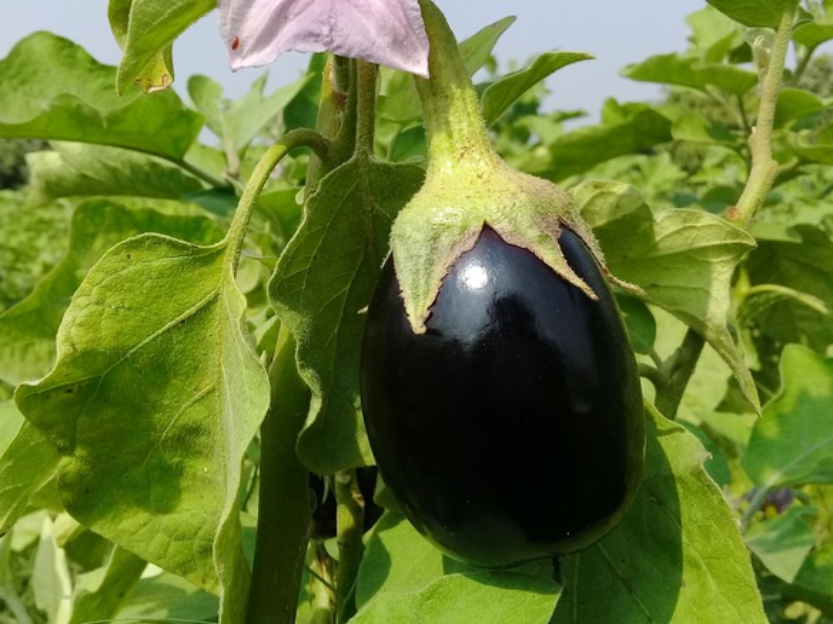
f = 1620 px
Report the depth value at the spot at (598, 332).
It's about 50 cm away.
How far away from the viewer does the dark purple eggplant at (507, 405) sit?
The dark purple eggplant at (507, 405) sits about 49 cm away.
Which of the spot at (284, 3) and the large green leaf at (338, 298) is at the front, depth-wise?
The spot at (284, 3), by the look of it.
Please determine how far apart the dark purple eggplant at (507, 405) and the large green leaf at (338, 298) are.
Estimated: 9 cm.
